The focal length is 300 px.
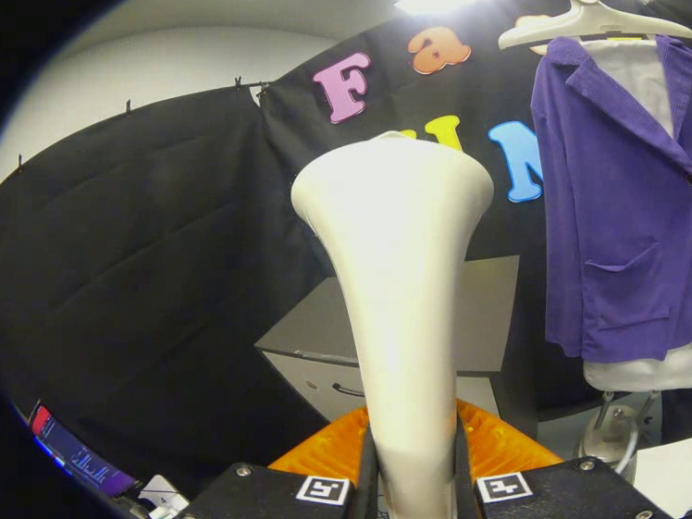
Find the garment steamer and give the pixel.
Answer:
(395, 299)

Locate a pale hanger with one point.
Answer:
[597, 21]

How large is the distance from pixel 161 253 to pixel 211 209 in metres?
0.268

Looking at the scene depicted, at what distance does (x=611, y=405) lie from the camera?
75.3 centimetres

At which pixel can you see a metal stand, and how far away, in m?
(611,433), 0.586 m

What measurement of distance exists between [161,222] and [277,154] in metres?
0.602

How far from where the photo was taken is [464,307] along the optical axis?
0.458m

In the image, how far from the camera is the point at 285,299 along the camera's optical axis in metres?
1.258

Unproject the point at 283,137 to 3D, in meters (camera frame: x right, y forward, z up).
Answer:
(-0.289, 1.180, 0.587)

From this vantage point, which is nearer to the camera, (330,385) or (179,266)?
(330,385)

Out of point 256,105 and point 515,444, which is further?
point 256,105

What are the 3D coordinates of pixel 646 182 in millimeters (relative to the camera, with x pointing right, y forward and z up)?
(380, 237, 129)

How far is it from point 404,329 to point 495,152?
0.961m

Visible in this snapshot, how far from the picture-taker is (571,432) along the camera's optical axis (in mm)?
862

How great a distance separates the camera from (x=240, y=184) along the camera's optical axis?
44.66 inches

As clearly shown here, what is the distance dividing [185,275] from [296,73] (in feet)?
3.297

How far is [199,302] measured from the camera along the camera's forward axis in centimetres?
98.8

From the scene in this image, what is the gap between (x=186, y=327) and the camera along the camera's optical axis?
3.064ft

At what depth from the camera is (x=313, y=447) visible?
0.091 metres

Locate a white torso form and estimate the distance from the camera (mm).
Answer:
(661, 368), 265 mm

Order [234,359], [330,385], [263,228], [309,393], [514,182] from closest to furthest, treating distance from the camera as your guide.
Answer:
[330,385]
[309,393]
[514,182]
[234,359]
[263,228]
